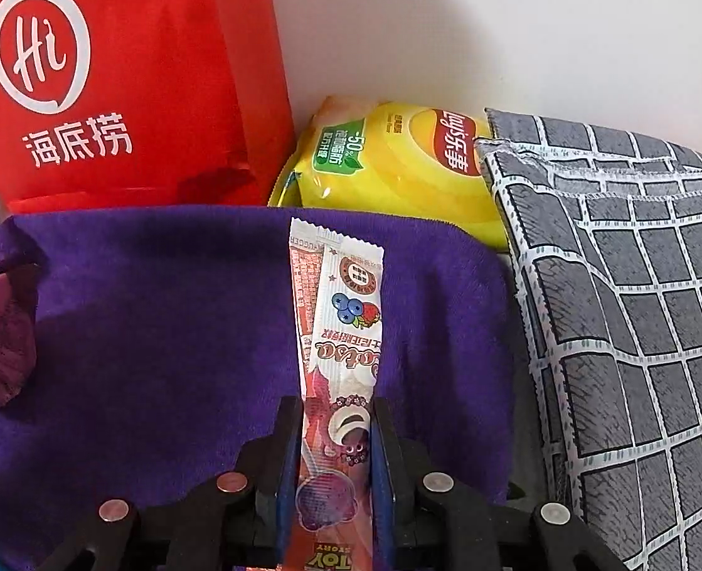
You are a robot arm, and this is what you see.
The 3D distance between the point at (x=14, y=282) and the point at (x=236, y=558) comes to 0.178 m.
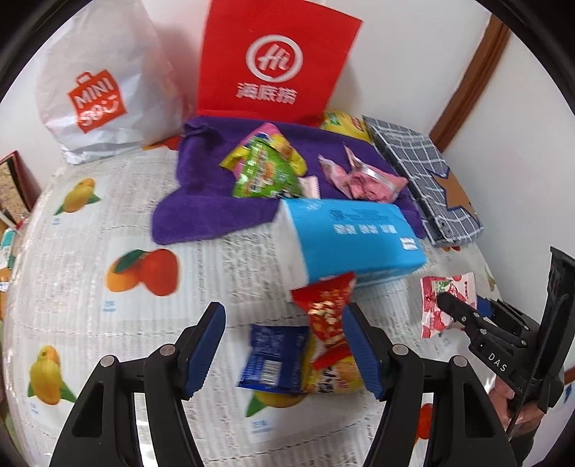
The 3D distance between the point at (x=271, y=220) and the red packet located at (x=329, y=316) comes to 0.132 m.
